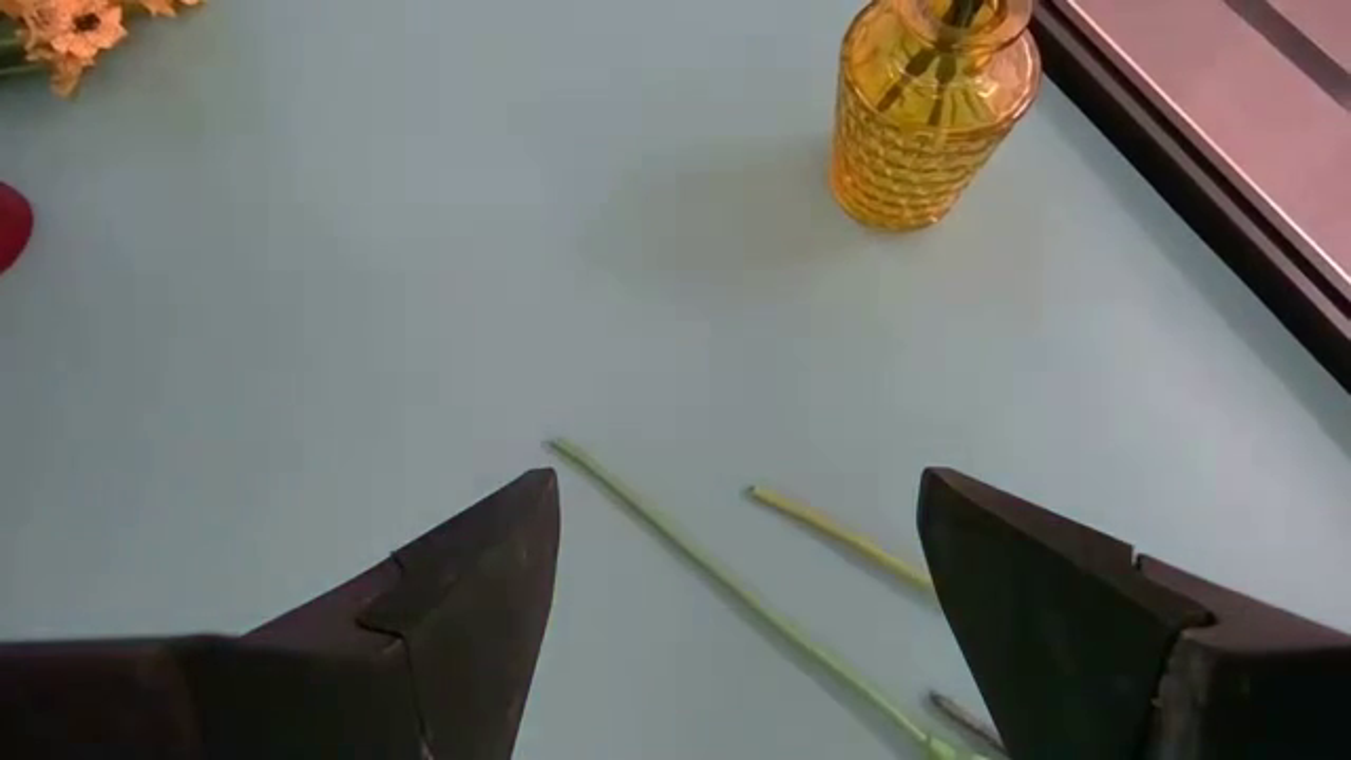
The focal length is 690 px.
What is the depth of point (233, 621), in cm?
26.3
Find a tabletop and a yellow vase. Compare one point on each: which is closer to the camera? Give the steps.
Tabletop: at (383, 317), depth ≈ 30.4 cm
Yellow vase: at (929, 115), depth ≈ 24.1 cm
Compare the depths: 24.1 < 30.4
Closer to the camera: yellow vase
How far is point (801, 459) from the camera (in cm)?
27.9
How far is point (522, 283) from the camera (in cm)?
30.8
